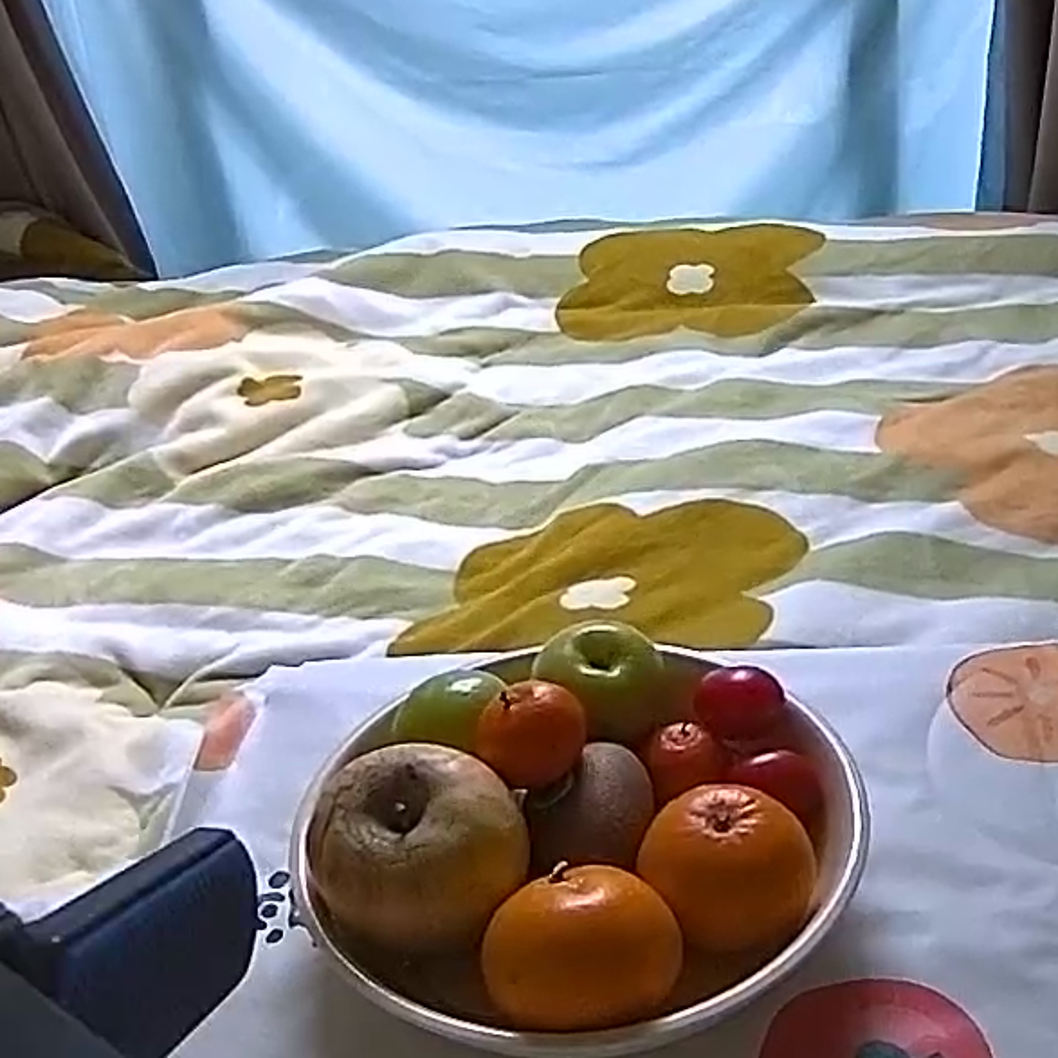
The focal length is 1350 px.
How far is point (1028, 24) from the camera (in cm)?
155.4
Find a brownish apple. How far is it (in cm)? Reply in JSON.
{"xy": [417, 844], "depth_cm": 39.9}
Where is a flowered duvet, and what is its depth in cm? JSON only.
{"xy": [702, 404], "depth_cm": 115.7}
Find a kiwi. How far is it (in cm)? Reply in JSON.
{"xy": [593, 804], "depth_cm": 43.9}
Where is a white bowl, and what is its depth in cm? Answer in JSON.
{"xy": [822, 907], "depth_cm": 40.8}
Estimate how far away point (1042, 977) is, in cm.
41.8
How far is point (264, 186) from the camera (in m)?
1.720
